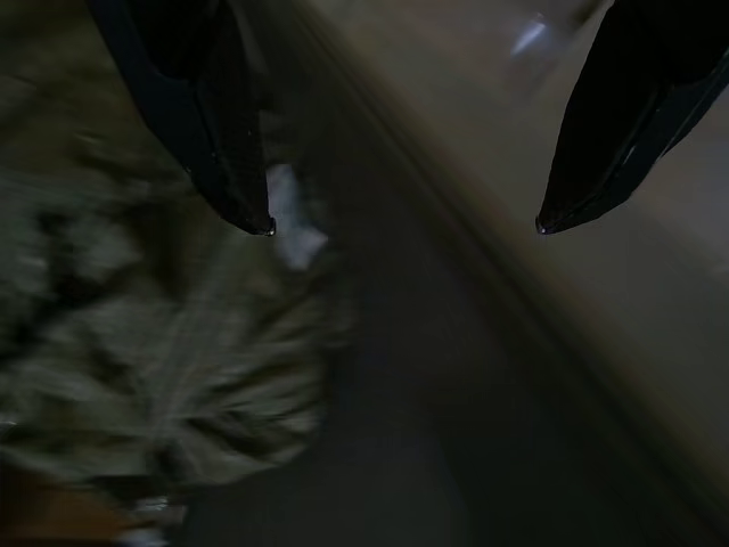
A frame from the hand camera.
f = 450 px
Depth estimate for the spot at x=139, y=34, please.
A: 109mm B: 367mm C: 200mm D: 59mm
D
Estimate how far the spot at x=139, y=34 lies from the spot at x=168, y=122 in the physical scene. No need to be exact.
13mm
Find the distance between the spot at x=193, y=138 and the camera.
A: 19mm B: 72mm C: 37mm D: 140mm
B
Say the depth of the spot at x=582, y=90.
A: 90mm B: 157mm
A
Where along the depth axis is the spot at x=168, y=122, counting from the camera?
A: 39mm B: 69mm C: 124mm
B
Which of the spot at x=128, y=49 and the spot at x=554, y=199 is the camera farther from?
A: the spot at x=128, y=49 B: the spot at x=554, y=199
B
